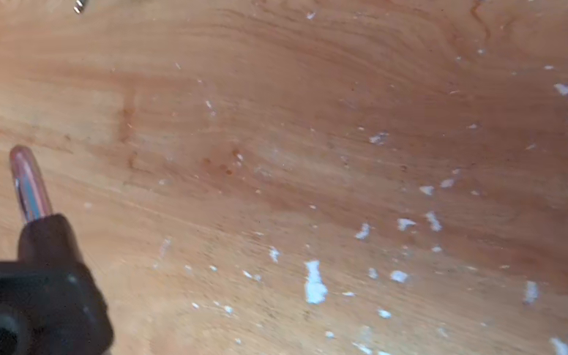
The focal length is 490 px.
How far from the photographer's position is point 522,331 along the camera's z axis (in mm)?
235

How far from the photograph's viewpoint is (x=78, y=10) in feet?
1.269

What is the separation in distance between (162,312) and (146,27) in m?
0.194

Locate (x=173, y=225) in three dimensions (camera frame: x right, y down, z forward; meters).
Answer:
(-0.068, 0.028, 0.302)

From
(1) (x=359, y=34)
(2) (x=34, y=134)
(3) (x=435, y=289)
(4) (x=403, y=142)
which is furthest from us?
(2) (x=34, y=134)

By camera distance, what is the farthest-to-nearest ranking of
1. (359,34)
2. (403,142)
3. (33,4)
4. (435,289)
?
(33,4) → (359,34) → (403,142) → (435,289)

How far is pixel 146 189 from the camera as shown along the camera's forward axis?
31.7 centimetres

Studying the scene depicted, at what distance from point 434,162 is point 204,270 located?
127 millimetres

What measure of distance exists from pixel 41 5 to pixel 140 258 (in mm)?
260

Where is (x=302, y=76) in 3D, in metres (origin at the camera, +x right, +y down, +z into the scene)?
(0.007, -0.054, 0.298)

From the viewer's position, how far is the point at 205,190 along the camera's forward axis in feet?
0.987

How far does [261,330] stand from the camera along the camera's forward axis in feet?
0.879

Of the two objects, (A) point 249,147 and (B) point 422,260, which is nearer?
(B) point 422,260

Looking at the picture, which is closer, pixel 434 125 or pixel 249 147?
pixel 434 125

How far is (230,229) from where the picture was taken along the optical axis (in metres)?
0.289

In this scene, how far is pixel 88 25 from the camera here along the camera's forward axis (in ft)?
1.248

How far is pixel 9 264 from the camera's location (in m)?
0.072

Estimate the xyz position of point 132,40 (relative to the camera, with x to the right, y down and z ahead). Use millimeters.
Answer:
(-112, -97, 356)

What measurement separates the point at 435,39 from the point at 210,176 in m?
0.131

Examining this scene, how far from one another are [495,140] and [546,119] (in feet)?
0.061

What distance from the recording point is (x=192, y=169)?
0.308 m

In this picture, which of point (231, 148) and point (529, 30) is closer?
point (529, 30)

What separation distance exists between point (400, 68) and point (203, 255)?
0.452ft
